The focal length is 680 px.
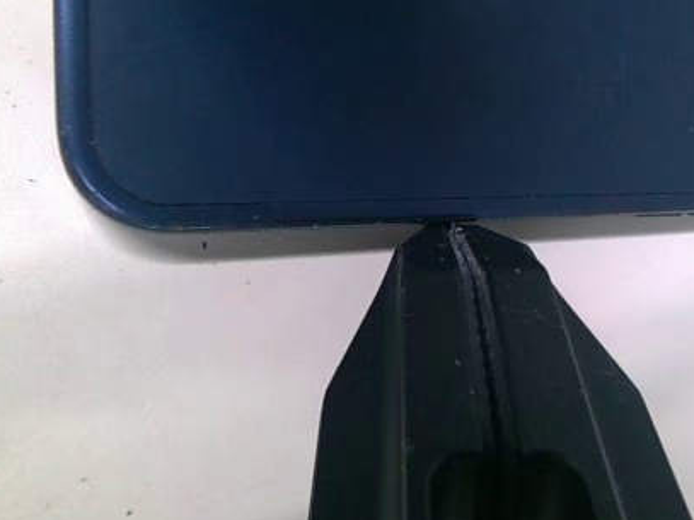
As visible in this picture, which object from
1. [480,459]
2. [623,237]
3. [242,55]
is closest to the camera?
[480,459]

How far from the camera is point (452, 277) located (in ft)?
0.25

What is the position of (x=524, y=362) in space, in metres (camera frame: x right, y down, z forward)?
(0.017, 0.010, 0.064)

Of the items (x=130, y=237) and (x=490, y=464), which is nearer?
(x=490, y=464)

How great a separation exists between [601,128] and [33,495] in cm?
10.6

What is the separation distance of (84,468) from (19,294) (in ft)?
0.09

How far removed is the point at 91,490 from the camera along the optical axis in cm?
10.2

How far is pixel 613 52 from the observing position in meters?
0.12

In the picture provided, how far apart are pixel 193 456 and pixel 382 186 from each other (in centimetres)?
5.0

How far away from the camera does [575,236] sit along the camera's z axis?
13.5 cm

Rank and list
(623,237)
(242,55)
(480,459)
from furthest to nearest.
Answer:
(623,237) → (242,55) → (480,459)

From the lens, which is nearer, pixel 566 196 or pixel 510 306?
pixel 510 306

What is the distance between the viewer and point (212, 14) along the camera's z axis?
0.09 meters

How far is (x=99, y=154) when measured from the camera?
86mm

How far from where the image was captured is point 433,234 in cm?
8.7

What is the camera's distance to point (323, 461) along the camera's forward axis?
61 millimetres

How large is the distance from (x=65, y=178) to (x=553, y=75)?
0.08 m

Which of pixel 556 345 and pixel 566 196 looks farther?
pixel 566 196

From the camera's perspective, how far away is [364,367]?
0.07m

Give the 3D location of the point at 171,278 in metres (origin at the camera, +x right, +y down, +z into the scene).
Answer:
(-0.027, 0.003, 0.105)

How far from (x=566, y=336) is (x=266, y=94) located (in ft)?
0.17

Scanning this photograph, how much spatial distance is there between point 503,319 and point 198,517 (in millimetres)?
63

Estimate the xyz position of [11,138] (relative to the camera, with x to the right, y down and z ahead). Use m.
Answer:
(-0.049, -0.018, 0.099)
